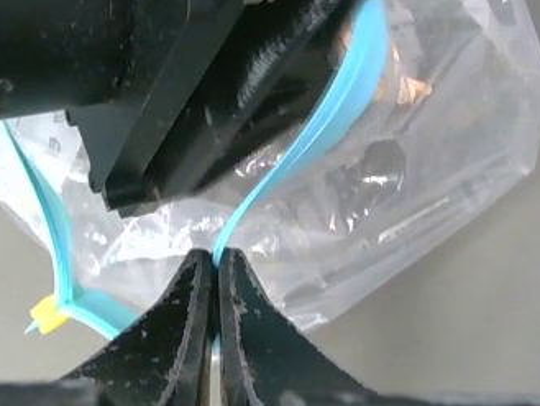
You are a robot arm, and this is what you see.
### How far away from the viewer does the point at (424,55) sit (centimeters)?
About 23.2 centimeters from the camera.

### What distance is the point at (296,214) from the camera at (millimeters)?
234 millimeters or so.

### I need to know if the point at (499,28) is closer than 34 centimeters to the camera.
yes

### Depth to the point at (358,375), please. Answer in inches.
Maybe 8.8 inches.

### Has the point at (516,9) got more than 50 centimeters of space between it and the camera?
no

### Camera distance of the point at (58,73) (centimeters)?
It's about 11.9 centimeters away.

